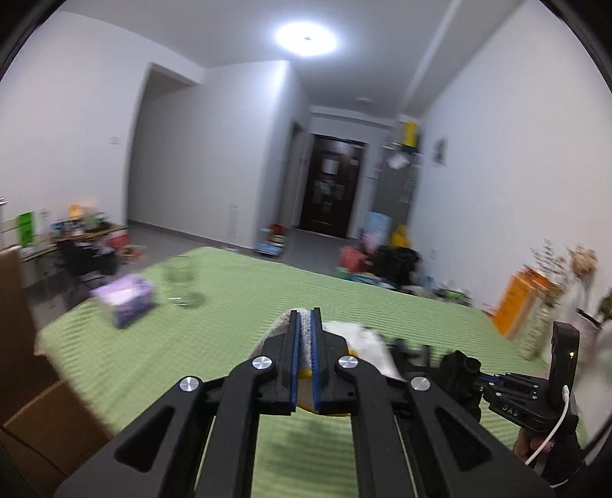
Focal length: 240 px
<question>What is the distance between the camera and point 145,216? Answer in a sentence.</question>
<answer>The depth of point 145,216 is 3.35 m.</answer>
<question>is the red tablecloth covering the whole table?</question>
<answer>The tablecloth is green, not red.</answer>
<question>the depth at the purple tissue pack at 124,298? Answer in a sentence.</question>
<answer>The estimated depth of the purple tissue pack at 124,298 from the camera is 0.40 m.</answer>
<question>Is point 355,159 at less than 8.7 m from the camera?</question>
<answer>Yes</answer>
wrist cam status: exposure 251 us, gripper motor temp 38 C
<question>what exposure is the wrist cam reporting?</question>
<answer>251 us</answer>
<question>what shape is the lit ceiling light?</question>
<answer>Round</answer>
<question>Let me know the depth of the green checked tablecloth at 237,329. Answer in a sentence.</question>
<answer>From the lens, the green checked tablecloth at 237,329 is about 0.49 m away.</answer>
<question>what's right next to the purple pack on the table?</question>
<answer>A clear glass</answer>
